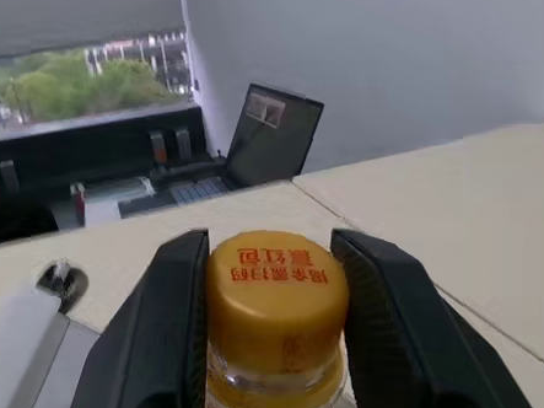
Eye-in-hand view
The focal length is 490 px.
| distance the surface at (294, 109) to the surface at (314, 285) (centimetres) | 84.0 |
| the surface at (402, 291) distance from lens (centimetres) | 7.4 |
| nearer item, the surface at (240, 402) vs the surface at (168, 302) | surface at (168, 302) |
| nearest pick (the surface at (294, 109), the surface at (206, 348)) | surface at (206, 348) |
